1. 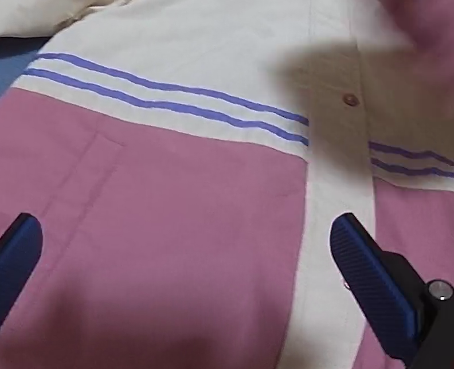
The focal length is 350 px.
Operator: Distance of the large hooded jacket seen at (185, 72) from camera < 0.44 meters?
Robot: Yes.
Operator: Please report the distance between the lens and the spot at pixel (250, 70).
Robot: 0.287 meters.
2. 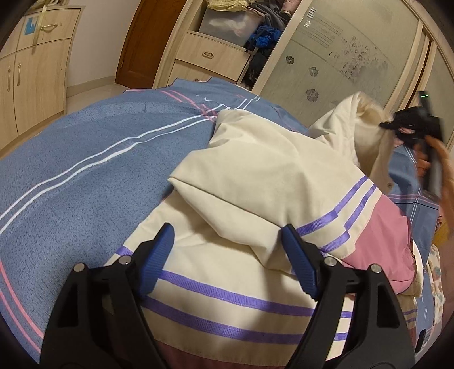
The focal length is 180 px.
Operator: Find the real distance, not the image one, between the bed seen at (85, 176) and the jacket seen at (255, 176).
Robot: 0.129 meters.
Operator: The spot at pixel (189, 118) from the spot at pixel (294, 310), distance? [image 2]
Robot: 0.248 meters.
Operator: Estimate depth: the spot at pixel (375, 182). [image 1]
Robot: 0.259 meters.
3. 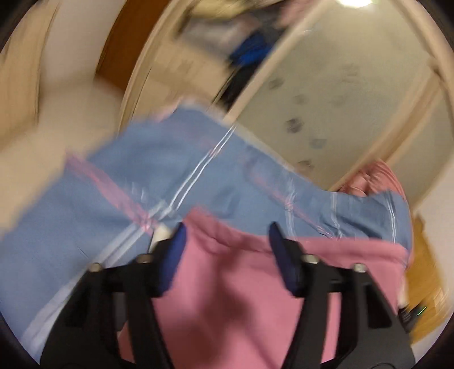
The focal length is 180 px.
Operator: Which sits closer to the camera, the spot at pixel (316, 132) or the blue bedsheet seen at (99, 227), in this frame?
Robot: The blue bedsheet seen at (99, 227).
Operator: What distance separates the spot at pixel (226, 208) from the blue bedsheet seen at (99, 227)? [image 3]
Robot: 0.236 meters.
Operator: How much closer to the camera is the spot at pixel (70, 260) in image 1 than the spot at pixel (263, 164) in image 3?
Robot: 0.438 meters.
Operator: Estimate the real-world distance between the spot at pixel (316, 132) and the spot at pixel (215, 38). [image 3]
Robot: 0.734 meters.
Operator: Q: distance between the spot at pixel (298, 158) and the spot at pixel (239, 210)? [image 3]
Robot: 0.711 meters.
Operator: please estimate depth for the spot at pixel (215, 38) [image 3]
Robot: 0.677 meters.
